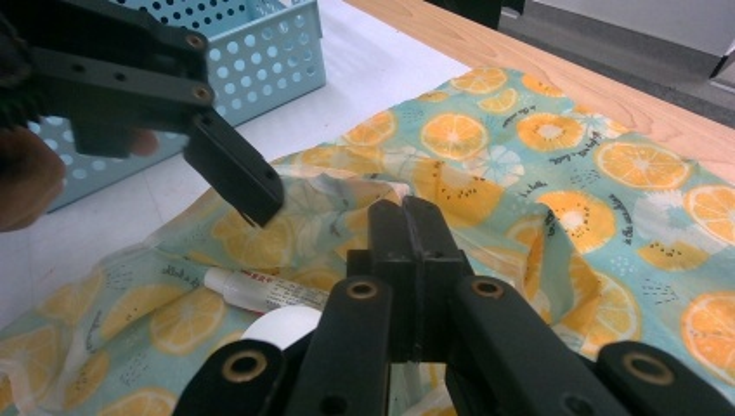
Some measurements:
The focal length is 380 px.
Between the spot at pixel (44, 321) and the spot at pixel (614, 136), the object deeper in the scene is the spot at pixel (614, 136).
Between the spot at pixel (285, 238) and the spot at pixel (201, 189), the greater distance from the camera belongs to the spot at pixel (201, 189).
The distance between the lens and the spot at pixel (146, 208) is 11.5 inches.
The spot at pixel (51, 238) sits 11.2 inches from the camera.
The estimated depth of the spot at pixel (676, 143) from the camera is 11.5 inches.
